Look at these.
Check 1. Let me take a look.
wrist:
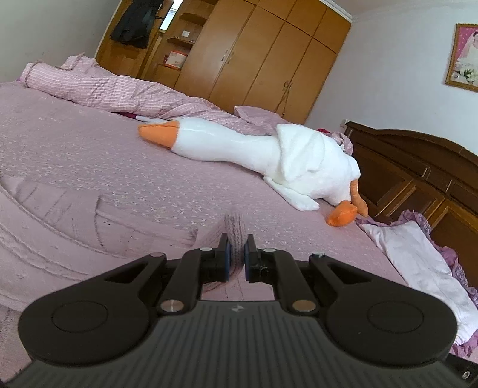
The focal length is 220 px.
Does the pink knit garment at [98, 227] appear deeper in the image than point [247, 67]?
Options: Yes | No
No
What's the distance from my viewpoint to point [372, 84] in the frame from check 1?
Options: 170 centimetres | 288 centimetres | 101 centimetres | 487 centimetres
170 centimetres
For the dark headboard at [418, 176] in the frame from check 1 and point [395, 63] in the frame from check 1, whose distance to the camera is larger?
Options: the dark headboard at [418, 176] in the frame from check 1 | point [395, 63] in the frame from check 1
point [395, 63] in the frame from check 1
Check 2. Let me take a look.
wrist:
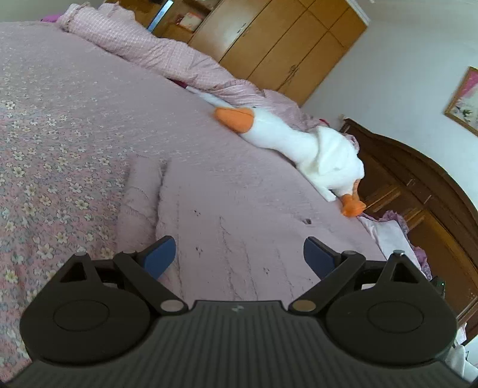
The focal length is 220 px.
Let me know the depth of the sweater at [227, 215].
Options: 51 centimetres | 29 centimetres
29 centimetres
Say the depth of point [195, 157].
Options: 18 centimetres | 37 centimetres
37 centimetres
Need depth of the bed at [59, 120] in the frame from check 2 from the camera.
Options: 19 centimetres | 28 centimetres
19 centimetres
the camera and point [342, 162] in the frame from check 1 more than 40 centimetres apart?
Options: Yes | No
Yes
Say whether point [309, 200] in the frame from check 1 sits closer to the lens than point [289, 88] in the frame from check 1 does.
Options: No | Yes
Yes
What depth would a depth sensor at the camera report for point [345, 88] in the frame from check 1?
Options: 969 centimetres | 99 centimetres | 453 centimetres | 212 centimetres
212 centimetres
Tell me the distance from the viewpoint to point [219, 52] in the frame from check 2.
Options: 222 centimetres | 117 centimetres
222 centimetres
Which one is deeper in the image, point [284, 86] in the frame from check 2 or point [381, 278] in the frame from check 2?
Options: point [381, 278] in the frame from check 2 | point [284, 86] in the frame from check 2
point [284, 86] in the frame from check 2
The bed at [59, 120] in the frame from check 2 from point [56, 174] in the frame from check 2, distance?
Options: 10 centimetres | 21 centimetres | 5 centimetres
10 centimetres
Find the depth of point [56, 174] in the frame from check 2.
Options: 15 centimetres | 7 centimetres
15 centimetres
